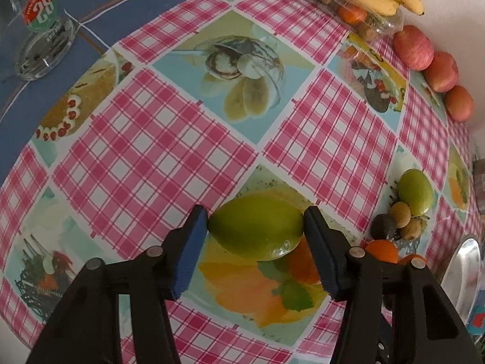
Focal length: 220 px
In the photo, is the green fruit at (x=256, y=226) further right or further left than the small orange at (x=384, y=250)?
Left.

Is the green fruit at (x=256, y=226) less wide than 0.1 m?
Yes.

